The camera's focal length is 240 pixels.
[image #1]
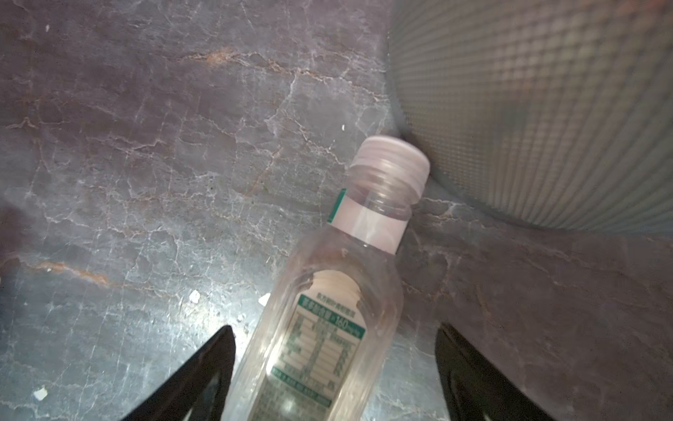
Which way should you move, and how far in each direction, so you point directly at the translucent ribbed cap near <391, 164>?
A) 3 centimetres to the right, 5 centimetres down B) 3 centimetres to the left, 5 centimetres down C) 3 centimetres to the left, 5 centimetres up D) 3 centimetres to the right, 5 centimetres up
D
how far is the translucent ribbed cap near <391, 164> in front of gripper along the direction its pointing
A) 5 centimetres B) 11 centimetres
A
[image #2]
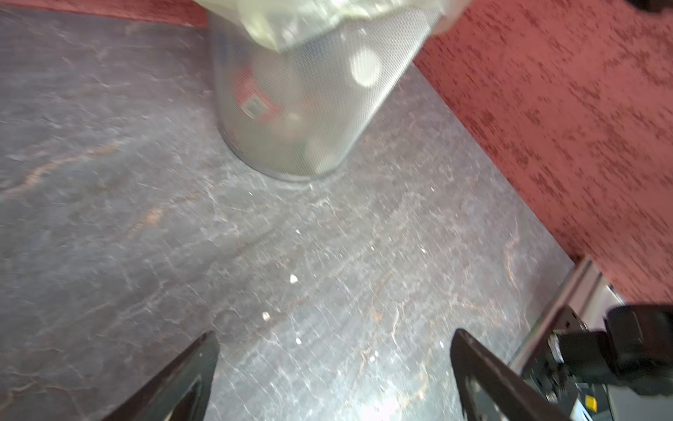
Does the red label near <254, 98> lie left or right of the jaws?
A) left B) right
A
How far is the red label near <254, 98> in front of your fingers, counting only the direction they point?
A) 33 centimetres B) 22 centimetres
B
